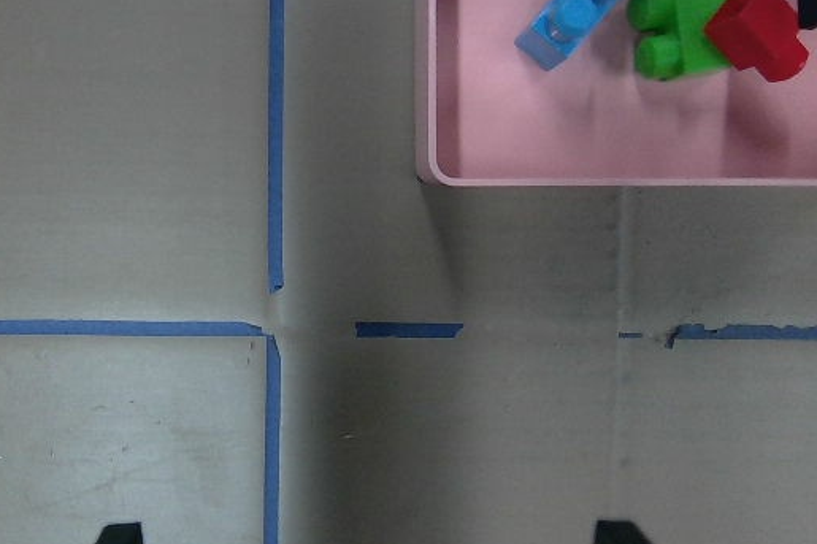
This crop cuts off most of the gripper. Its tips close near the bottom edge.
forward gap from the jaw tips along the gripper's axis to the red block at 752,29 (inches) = 11.8
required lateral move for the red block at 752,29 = right
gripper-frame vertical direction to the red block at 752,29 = up
